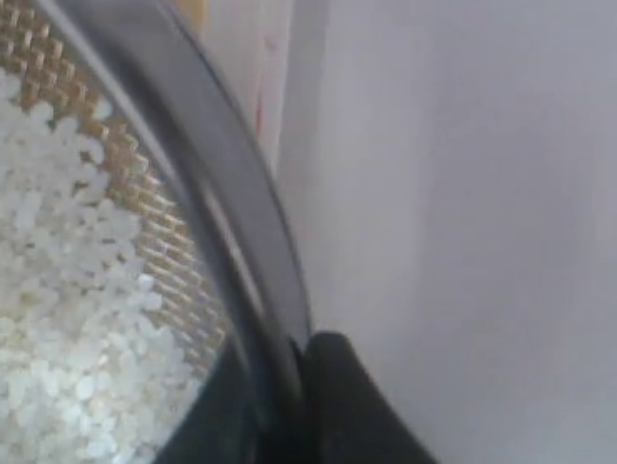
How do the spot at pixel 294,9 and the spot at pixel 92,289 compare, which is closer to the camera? spot at pixel 92,289
